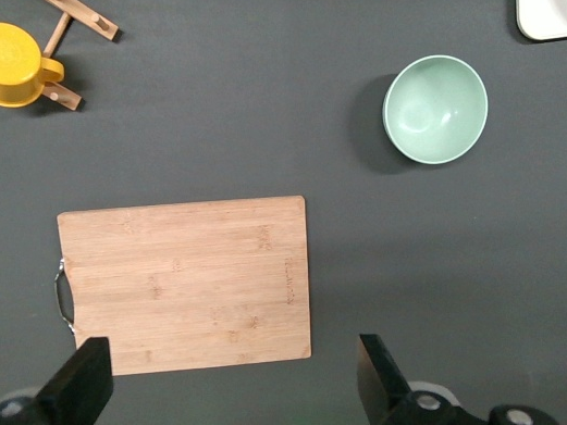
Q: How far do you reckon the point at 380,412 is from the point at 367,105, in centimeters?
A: Approx. 50.5 cm.
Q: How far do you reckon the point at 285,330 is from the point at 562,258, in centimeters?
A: Approx. 43.3 cm.
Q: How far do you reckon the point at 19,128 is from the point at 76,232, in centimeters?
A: Approx. 15.3 cm.
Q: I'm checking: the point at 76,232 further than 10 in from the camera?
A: Yes.
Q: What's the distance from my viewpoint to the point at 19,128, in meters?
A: Approx. 0.527 m.
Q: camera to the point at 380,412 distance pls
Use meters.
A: Approx. 0.124 m.
